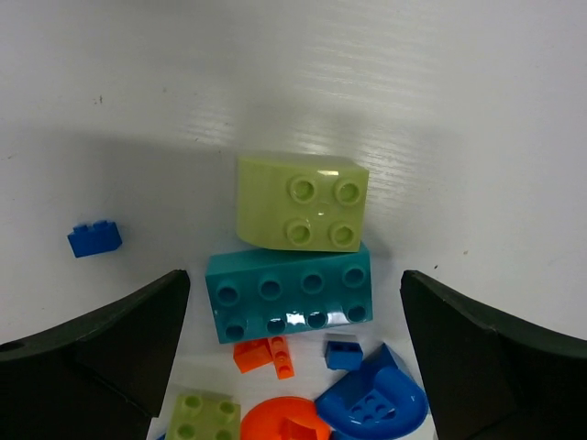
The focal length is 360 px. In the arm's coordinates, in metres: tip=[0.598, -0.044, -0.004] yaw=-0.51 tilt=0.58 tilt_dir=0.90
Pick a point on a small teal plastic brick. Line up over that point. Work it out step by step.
Small teal plastic brick: pixel (266, 292)
Spot straight below the gripper: (293, 276)
Offset right in the image ≈ -0.012 m
Offset up in the image ≈ -0.001 m
Image right, in the arm's axes = (cos(yaw), sin(yaw)) = (cos(-0.51), sin(-0.51)) = (0.873, -0.488)
Image up, in the arm's axes = (-sin(yaw), cos(yaw)) = (0.488, 0.873)
Move = offset right * image right + offset up * image up = -0.012 * (0.873, -0.488) + (-0.001) * (0.488, 0.873) = (-0.011, 0.005) m
New position = tip + move = (0.598, -0.044) + (-0.011, 0.005) = (0.587, -0.039) m
Distance to move = sqrt((-0.011)^2 + 0.005^2) = 0.012 m
Lined up to begin with (within 0.02 m)? 0.012 < 0.02, so yes
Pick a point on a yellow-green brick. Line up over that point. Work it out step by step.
Yellow-green brick: pixel (300, 202)
Spot straight below the gripper: (293, 276)
Offset right in the image ≈ 0.001 m
Offset up in the image ≈ 0.035 m
Image right, in the arm's axes = (cos(yaw), sin(yaw)) = (cos(-0.51), sin(-0.51)) = (0.873, -0.488)
Image up, in the arm's axes = (-sin(yaw), cos(yaw)) = (0.488, 0.873)
Move = offset right * image right + offset up * image up = 0.001 * (0.873, -0.488) + 0.035 * (0.488, 0.873) = (0.018, 0.030) m
New position = tip + move = (0.598, -0.044) + (0.018, 0.030) = (0.616, -0.014) m
Distance to move = sqrt(0.018^2 + 0.030^2) = 0.035 m
Lined up to begin with (within 0.02 m)? 0.035 >= 0.02, so no
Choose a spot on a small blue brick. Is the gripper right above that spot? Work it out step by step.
Small blue brick: pixel (94, 238)
Spot straight below the gripper: (293, 276)
Offset right in the image ≈ -0.076 m
Offset up in the image ≈ 0.019 m
Image right, in the arm's axes = (cos(yaw), sin(yaw)) = (cos(-0.51), sin(-0.51)) = (0.873, -0.488)
Image up, in the arm's axes = (-sin(yaw), cos(yaw)) = (0.488, 0.873)
Move = offset right * image right + offset up * image up = -0.076 * (0.873, -0.488) + 0.019 * (0.488, 0.873) = (-0.057, 0.054) m
New position = tip + move = (0.598, -0.044) + (-0.057, 0.054) = (0.541, 0.010) m
Distance to move = sqrt((-0.057)^2 + 0.054^2) = 0.079 m
Lined up (within 0.02 m)? 0.079 >= 0.02, so no
